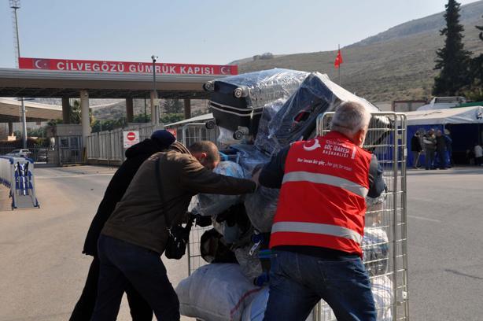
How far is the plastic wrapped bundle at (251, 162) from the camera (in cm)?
381.2
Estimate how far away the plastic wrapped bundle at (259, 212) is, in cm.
343.8
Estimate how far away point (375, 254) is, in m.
3.498
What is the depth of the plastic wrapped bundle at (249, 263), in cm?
380.1
